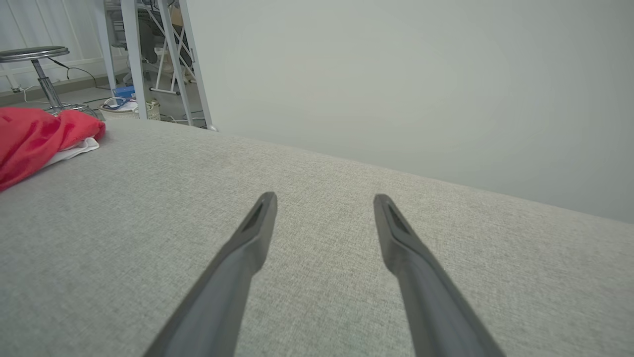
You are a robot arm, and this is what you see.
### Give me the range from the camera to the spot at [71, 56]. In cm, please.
223.4 cm

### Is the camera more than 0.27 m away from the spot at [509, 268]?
no

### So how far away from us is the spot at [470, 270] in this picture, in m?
0.162 m

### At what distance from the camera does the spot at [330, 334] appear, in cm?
12.5 cm

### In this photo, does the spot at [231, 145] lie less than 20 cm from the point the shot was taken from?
no

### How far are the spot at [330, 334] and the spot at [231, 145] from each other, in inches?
11.3 in

